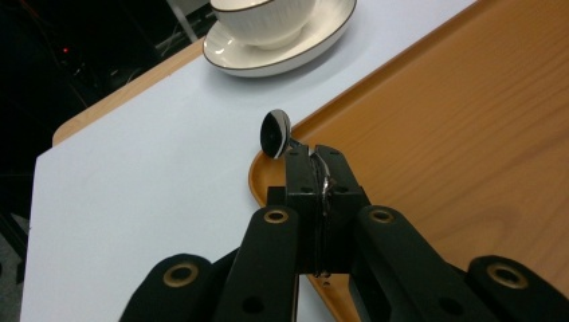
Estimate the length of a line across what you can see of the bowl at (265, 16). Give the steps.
True span: about 8.7 cm
Edges: (220, 23), (305, 23)
Span in the image = 305 - 220 = 85 px
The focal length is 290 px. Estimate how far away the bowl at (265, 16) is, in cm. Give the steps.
Depth = focal length * true span / span in the image = 290 * 8.7 / 85 = 29.7 cm
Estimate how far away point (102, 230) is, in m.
0.258
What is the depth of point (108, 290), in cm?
21.8
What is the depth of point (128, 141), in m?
0.329
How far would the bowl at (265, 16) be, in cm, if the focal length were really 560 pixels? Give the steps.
Depth = focal length * true span / span in the image = 560 * 8.7 / 85 = 57.3 cm
